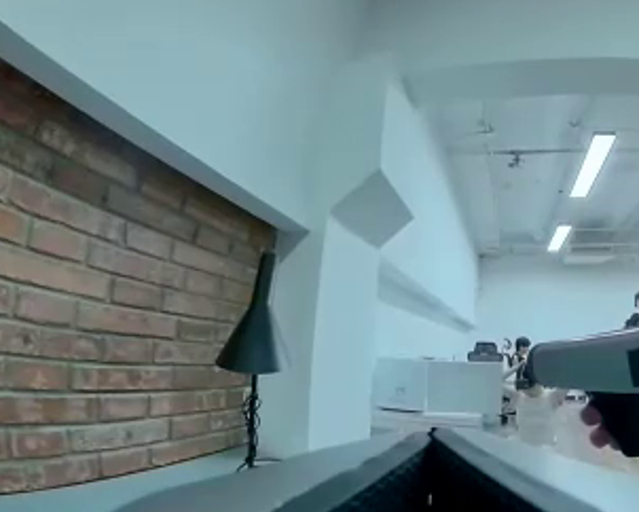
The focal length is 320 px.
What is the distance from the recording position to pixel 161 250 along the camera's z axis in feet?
2.466

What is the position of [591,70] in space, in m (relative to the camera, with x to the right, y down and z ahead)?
(0.964, -0.754, 0.826)

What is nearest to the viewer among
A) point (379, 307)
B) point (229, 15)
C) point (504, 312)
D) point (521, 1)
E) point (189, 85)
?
point (189, 85)

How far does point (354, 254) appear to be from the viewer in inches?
45.05

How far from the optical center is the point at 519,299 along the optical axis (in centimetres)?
451.5

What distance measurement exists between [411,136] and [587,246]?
15.824ft

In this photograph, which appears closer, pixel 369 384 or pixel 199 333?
pixel 199 333

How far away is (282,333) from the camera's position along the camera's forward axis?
0.978 metres

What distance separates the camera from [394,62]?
3.639 feet

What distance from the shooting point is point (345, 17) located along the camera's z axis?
3.902ft

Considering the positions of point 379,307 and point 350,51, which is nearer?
point 350,51

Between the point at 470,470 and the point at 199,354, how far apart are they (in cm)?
85.0

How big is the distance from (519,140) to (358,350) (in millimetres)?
2795

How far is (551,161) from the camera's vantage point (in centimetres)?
279.5

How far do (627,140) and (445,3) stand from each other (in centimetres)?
269.8

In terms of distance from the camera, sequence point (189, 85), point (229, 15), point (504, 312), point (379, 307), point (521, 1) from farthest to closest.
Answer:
point (504, 312) → point (379, 307) → point (521, 1) → point (229, 15) → point (189, 85)

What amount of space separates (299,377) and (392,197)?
66.4 cm

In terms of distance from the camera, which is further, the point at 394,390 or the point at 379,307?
the point at 379,307

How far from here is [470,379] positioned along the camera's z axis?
1.269 meters

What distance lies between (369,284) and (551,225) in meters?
4.534

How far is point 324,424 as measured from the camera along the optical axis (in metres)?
0.905

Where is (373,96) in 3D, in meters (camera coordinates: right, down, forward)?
(0.160, -0.555, 1.045)

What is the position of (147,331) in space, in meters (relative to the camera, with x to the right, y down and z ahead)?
(-0.386, 0.157, 0.706)
